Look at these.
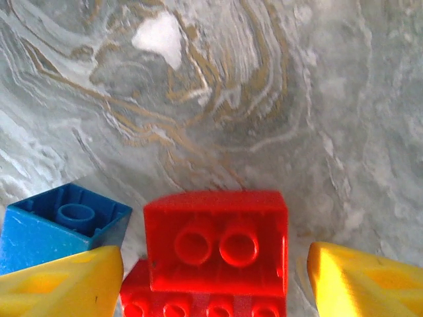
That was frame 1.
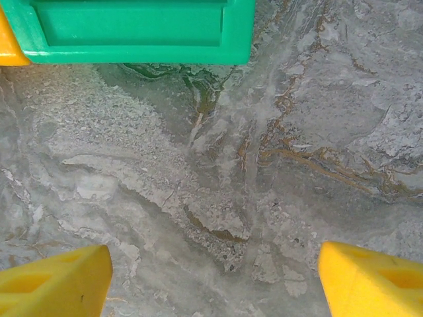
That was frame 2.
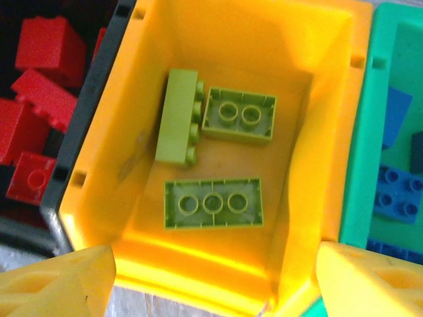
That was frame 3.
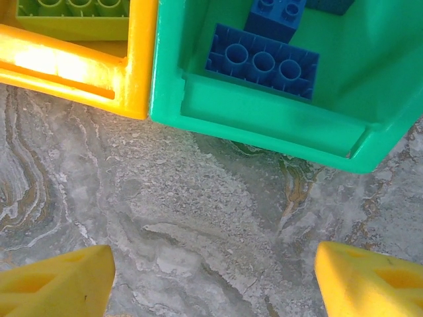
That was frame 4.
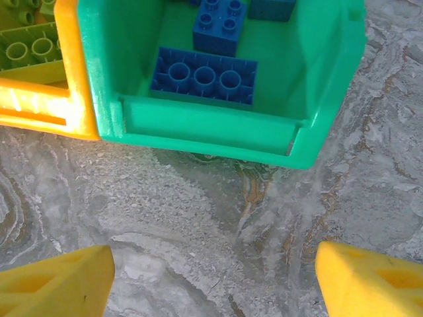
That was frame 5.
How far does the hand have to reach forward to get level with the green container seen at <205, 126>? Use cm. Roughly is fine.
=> ~6 cm
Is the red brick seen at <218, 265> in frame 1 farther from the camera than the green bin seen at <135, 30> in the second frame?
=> no
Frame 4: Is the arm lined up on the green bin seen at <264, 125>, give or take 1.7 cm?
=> no
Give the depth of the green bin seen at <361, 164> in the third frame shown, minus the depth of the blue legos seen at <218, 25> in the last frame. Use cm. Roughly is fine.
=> -6 cm
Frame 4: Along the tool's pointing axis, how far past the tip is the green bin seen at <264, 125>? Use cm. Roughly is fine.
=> ~5 cm
